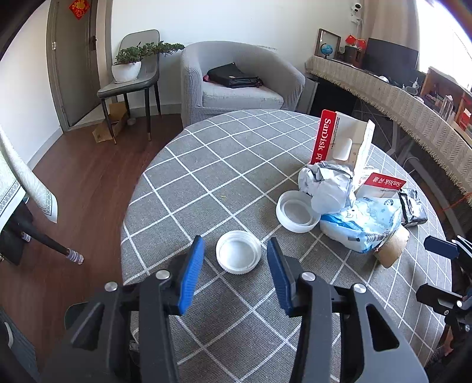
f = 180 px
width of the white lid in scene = 3.4 cm
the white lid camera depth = 12.5 cm
